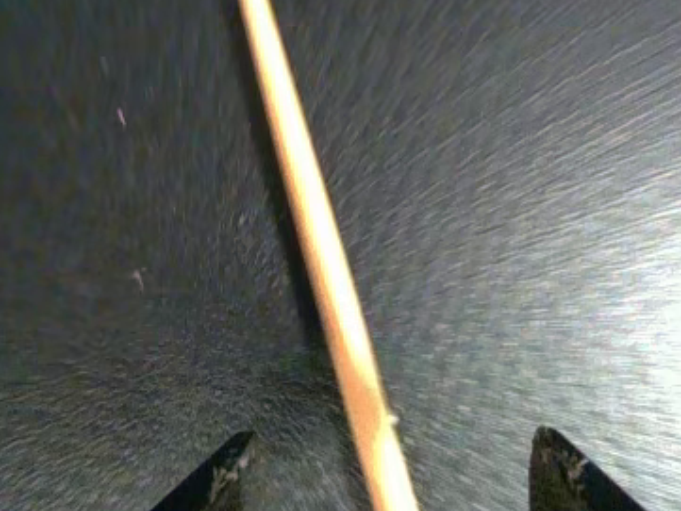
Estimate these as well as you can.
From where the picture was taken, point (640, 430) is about 5.1 in away.
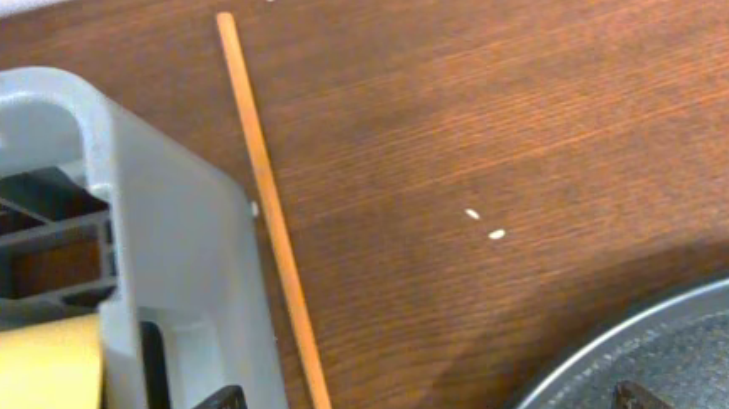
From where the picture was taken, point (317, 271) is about 9.6 in away.
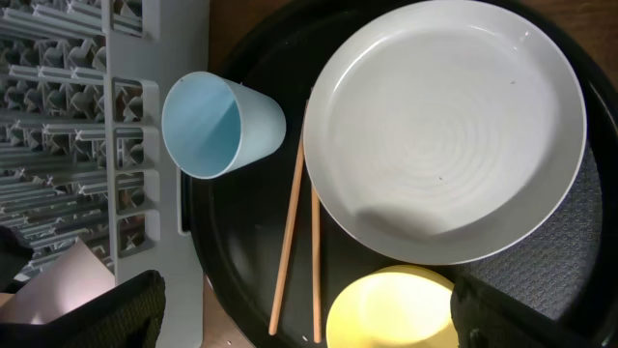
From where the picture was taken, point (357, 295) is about 9.9 in away.
